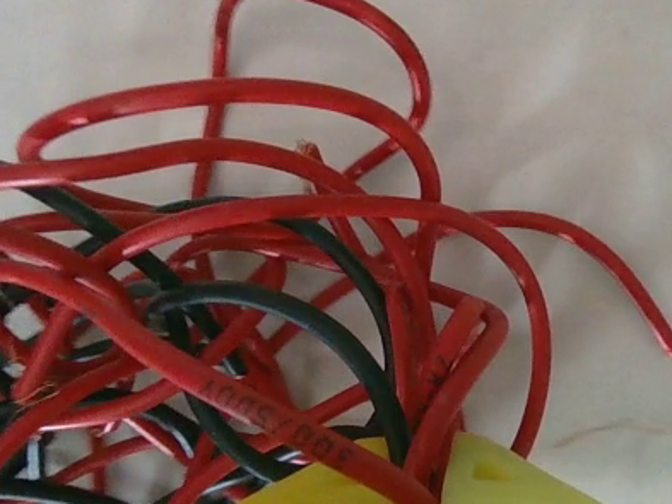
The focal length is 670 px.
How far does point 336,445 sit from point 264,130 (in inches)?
3.19

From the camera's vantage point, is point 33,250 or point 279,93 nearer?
point 33,250

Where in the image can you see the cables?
[262,258]

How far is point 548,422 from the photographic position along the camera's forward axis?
0.12 metres

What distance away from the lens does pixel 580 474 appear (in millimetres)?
120

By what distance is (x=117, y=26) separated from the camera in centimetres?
14.9

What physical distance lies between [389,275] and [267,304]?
2.3cm

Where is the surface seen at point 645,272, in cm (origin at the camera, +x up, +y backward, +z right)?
(-0.4, -11.5, 5.5)

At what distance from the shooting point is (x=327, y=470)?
84 mm

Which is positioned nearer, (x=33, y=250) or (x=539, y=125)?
(x=33, y=250)

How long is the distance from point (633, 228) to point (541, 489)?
0.06 meters

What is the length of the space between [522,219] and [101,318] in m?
0.07

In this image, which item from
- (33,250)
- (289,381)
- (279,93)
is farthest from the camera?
(289,381)

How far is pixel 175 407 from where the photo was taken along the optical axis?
0.14 meters

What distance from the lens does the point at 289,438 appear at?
0.238 ft

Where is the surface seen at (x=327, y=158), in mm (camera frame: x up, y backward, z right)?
(19, -134, -1)

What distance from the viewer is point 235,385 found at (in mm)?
77

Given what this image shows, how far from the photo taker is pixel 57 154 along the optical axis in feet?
0.51
